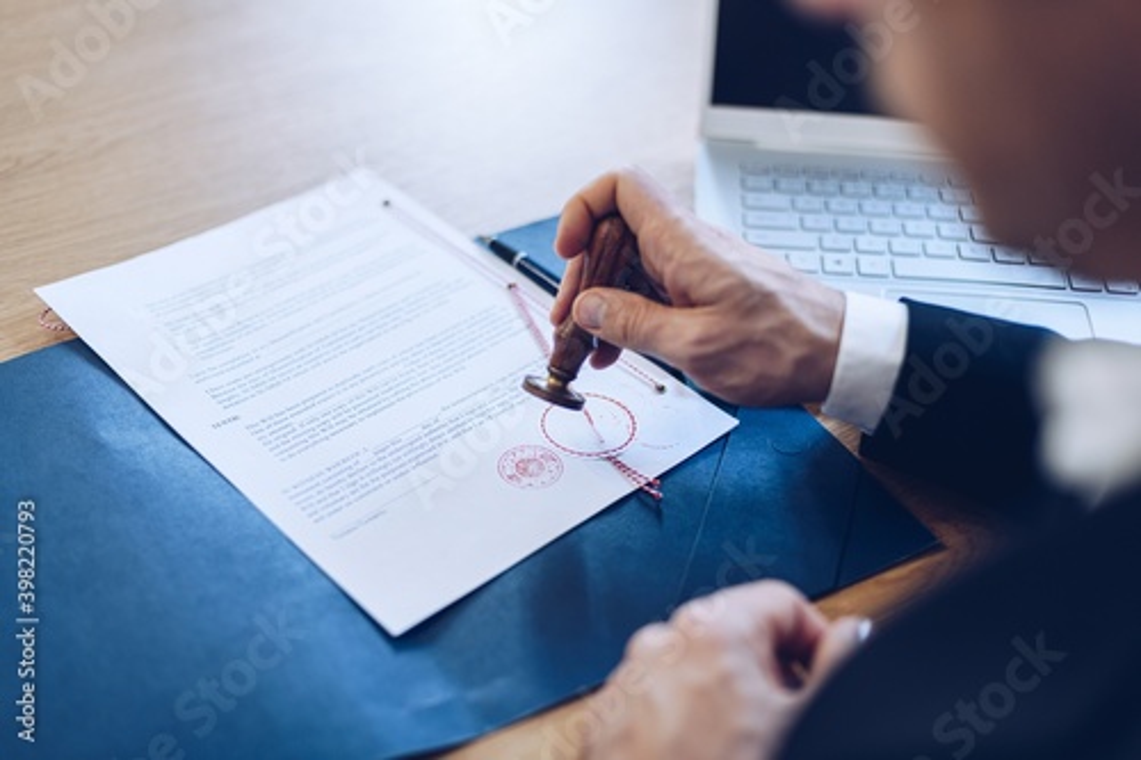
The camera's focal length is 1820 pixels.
(1) The document at x=379, y=391 — real length? Tell me briefly.
Solution: 29.5 cm.
